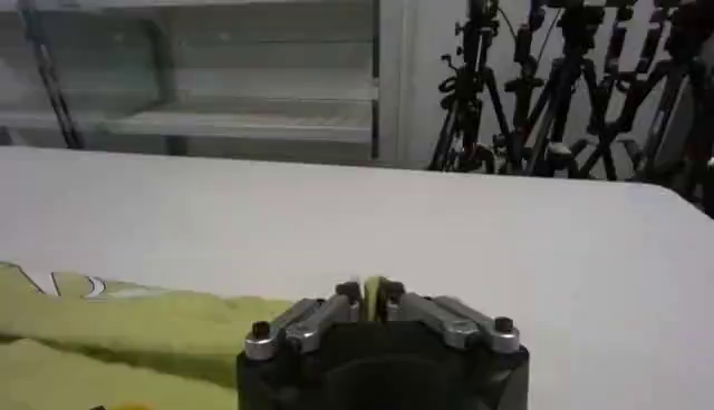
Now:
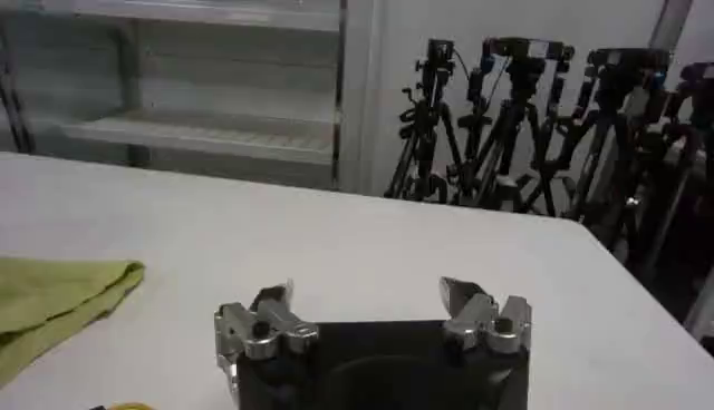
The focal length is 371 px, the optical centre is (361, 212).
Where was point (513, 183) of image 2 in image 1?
[567, 150]
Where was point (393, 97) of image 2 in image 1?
[430, 67]
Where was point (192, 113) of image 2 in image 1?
[227, 100]
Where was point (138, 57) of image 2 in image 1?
[171, 48]
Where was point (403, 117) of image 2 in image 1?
[442, 87]
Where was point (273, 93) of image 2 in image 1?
[306, 72]
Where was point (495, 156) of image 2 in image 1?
[547, 121]
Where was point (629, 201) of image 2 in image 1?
[711, 160]
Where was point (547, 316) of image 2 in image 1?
[645, 299]
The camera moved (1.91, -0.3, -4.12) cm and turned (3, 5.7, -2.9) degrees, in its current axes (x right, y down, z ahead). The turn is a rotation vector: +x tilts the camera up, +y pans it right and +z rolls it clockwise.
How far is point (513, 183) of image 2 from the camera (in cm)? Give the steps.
In image 1: (567, 150)
Lens distortion: small
Corrected for the turn = (567, 150) rotated by (-3, -5.7, 2.9) degrees = (522, 181)
Disparity in x = 522 - 513 = 9 px, too small to triangulate
Depth ≈ 124.2 cm
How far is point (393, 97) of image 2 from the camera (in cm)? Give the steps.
In image 1: (430, 67)
Lens distortion: small
Corrected for the turn = (430, 67) rotated by (-3, -5.7, 2.9) degrees = (398, 93)
Disparity in x = 398 - 393 = 5 px, too small to triangulate
Depth ≈ 149.2 cm
